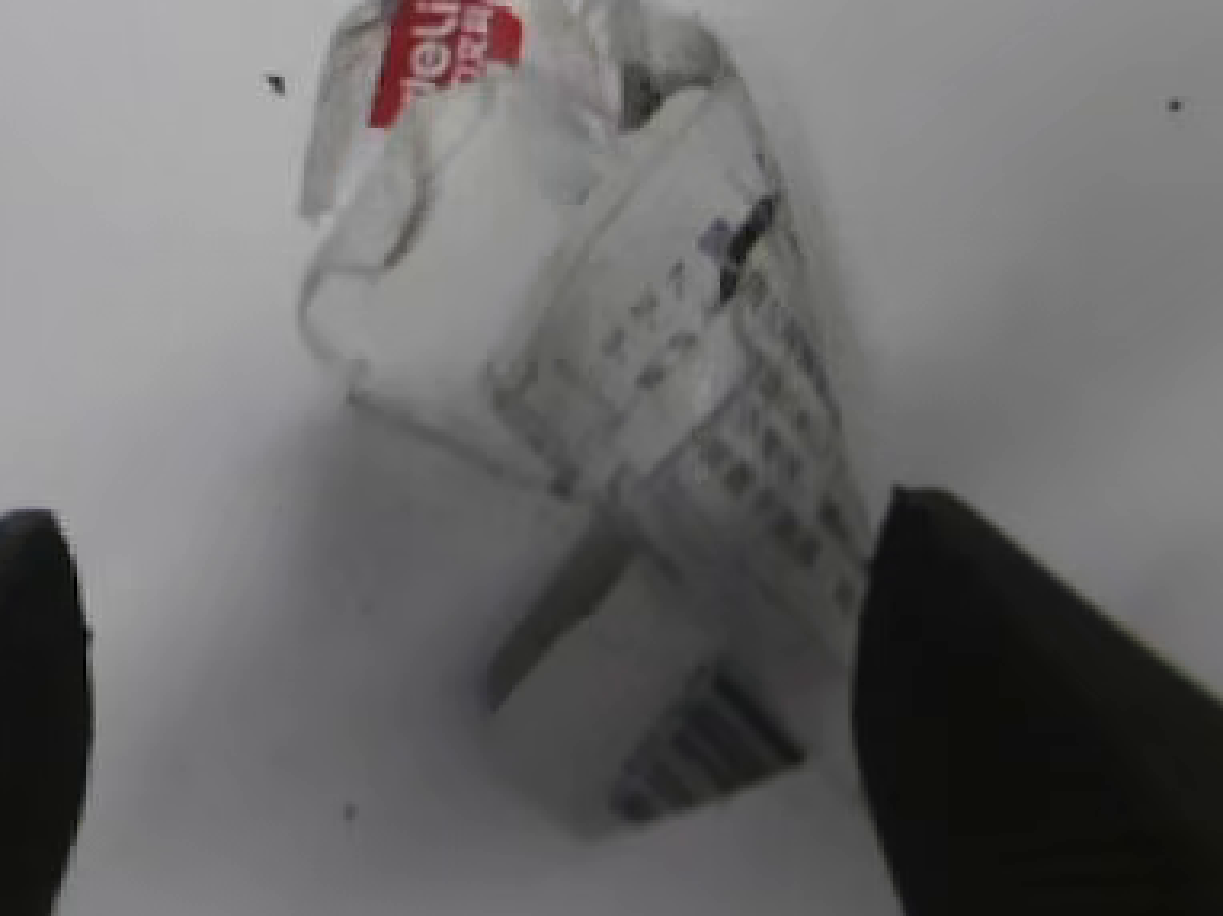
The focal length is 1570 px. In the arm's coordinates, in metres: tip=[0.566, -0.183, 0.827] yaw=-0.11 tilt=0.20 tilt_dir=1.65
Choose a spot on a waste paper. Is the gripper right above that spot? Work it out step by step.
Waste paper: at (584, 331)
Where the gripper would land: (485, 438)
Error right in the image ≈ 0.011 m
Error up in the image ≈ 0.013 m
Image right, in the arm's axes = (cos(yaw), sin(yaw)) = (cos(-0.11), sin(-0.11)) = (0.994, -0.110)
Image up, in the arm's axes = (-sin(yaw), cos(yaw)) = (0.110, 0.994)
Move = error right × image right + error up × image up = 0.011 × (0.994, -0.110) + 0.013 × (0.110, 0.994) = (0.012, 0.012) m
Goal = tip + move = (0.566, -0.183) + (0.012, 0.012) = (0.578, -0.171) m
Length of the move = √(0.012² + 0.012²) = 0.017 m
Lined up (within 0.02 m)? 0.017 < 0.02, so yes
